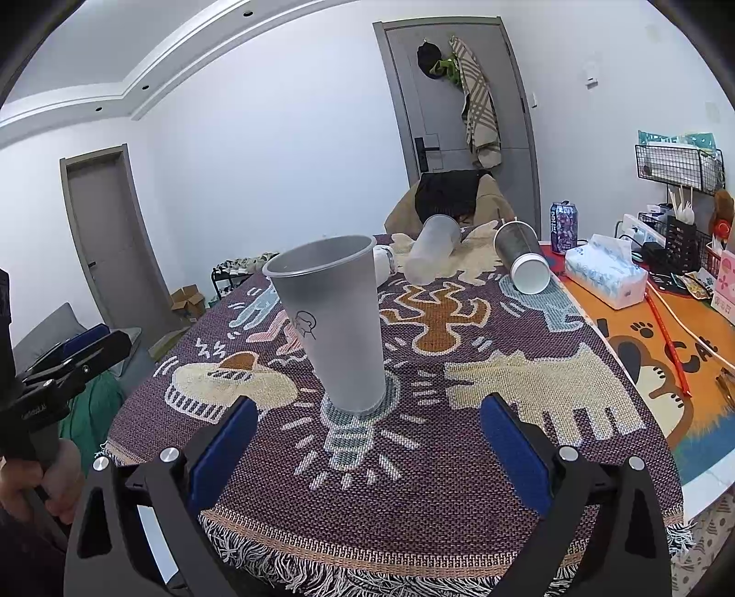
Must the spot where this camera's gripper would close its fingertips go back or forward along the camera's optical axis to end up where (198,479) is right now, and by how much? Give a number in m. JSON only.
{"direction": "back", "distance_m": 0.069}

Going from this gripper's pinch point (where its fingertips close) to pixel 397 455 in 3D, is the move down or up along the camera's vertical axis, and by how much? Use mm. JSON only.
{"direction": "down", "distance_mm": 78}

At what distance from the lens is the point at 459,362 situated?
29.0 centimetres

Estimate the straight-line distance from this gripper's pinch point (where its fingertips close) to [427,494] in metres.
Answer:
0.11

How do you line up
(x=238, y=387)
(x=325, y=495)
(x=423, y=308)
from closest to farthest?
(x=325, y=495) → (x=238, y=387) → (x=423, y=308)

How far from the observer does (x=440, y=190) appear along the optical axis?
104.8 centimetres

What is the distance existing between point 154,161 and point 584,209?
3349mm

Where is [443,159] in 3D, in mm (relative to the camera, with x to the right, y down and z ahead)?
(493, -1005, 1586)

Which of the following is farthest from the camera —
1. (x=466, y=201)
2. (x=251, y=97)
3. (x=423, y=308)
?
(x=251, y=97)

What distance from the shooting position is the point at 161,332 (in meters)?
2.37

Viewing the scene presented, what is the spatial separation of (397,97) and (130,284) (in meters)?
2.76

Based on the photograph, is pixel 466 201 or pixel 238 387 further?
pixel 466 201

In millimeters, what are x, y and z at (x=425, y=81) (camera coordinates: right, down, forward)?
(374, -1495, 1325)

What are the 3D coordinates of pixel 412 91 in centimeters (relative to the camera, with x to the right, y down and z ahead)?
(28.8, -143.4, 137.5)

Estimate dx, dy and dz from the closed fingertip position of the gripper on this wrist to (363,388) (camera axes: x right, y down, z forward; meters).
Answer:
(-0.004, 0.028, 0.111)

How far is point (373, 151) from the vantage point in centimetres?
164.6

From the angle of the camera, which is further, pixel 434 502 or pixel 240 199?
pixel 240 199

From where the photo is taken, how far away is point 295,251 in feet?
0.78

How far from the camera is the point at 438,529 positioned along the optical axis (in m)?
0.14

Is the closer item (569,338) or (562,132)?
(569,338)

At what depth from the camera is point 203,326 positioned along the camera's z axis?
1.552 ft

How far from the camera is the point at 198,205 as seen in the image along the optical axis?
201.2cm

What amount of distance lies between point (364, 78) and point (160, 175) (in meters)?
2.02

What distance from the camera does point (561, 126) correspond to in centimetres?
96.1

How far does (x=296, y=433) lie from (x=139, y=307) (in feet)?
9.36

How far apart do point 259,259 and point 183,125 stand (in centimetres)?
150.4

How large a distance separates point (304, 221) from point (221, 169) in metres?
0.87
